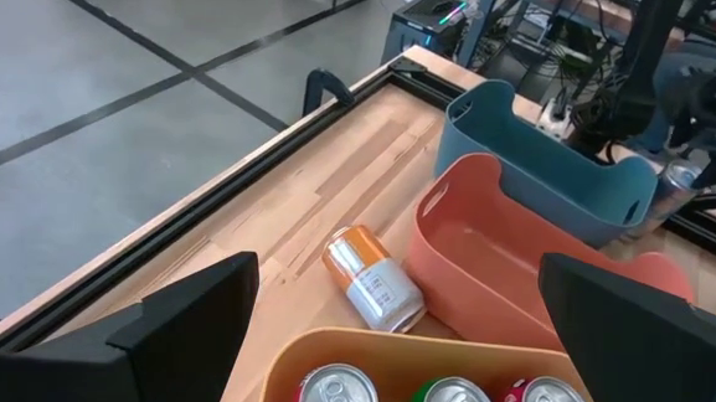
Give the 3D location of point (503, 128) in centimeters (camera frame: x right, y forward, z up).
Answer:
(23.7, 65.0, 11.9)

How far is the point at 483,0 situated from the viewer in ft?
5.077

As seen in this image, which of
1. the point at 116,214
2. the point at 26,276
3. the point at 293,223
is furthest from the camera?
the point at 116,214

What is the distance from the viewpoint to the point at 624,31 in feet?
4.443

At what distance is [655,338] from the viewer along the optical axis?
0.224ft

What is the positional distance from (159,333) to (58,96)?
2.247 meters

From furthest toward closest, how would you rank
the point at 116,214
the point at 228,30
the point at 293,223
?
the point at 228,30 > the point at 116,214 > the point at 293,223

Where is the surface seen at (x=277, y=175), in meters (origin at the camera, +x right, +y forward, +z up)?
(-0.113, 0.569, 0.036)

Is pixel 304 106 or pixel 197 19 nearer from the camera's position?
pixel 304 106

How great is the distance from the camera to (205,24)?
2.451 metres

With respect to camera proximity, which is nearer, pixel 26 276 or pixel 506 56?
pixel 26 276

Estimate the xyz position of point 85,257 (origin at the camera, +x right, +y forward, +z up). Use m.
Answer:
(-0.907, 1.345, -0.188)

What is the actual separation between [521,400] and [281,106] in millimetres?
1944

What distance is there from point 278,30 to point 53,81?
125.2 cm

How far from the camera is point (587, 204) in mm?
613

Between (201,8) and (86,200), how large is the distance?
64.22 inches

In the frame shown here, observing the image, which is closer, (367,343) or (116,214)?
(367,343)

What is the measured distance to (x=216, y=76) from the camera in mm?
2126

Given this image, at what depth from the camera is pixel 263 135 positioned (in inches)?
74.31

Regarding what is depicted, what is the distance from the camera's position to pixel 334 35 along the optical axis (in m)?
2.646

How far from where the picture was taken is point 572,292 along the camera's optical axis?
91mm

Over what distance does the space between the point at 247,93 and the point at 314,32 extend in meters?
0.822

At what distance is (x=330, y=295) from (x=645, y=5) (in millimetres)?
578
